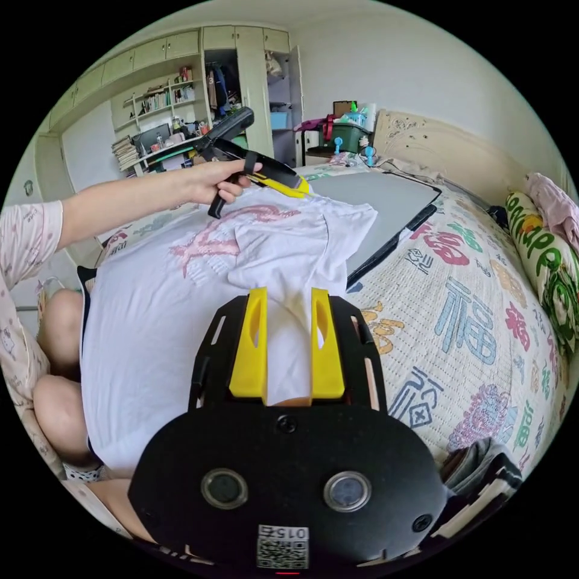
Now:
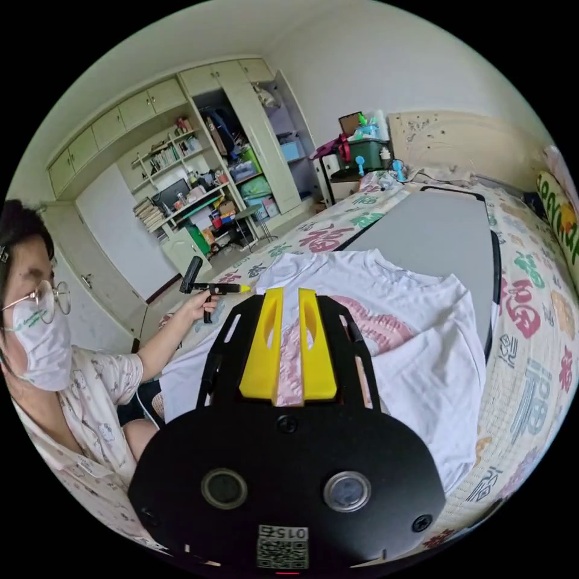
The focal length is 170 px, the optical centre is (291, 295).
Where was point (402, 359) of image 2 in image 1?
[295, 236]
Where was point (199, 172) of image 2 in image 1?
[184, 120]
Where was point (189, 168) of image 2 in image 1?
[176, 115]
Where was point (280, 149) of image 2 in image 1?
[269, 116]
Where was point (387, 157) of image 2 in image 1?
[365, 144]
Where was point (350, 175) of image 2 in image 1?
[325, 151]
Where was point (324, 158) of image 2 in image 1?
[306, 132]
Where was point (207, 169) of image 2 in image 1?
[193, 120]
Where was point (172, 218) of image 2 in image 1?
[145, 159]
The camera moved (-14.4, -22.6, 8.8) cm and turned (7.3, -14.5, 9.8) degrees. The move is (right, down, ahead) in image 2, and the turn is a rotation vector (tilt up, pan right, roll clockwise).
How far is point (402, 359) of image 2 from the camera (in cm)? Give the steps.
In image 1: (295, 236)
Lens distortion: too large to triangulate
Depth by eye ≈ 29.6 cm
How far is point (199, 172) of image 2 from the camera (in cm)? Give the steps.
In image 1: (184, 120)
Lens distortion: too large to triangulate
Depth by eye ≈ 240.0 cm
